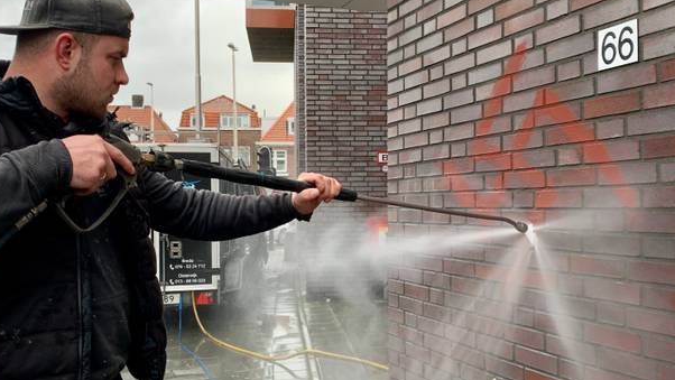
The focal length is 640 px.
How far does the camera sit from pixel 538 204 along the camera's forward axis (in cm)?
264

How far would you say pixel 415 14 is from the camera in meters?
3.56

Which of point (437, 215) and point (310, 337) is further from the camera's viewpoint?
point (310, 337)

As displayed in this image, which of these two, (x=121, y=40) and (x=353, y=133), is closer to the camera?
(x=121, y=40)

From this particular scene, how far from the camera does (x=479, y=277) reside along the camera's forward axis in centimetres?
304

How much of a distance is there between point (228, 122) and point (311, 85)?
2130 inches

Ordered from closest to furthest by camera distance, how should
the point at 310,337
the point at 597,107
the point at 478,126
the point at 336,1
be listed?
1. the point at 597,107
2. the point at 478,126
3. the point at 336,1
4. the point at 310,337

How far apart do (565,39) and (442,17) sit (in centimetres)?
95

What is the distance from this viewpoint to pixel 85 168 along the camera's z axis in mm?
1710

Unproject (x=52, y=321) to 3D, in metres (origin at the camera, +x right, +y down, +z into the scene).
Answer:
(-0.87, 0.40, 1.91)

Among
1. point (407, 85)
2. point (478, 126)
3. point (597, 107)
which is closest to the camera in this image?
point (597, 107)

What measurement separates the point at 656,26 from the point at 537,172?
75 cm

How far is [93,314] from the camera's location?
2.04 m

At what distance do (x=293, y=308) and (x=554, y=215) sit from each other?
8559mm

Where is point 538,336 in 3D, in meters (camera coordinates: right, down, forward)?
(0.82, 0.60, 2.65)

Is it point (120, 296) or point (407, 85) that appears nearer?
point (120, 296)

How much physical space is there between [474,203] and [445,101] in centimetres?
57

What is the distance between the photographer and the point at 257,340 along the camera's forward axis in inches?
343

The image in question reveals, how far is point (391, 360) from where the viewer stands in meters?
3.86

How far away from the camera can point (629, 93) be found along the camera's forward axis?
219 cm

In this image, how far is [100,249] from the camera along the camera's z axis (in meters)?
2.13

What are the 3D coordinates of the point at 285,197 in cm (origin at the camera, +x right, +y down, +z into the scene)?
(-23, 3, 277)

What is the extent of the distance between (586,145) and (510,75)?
1.82 feet
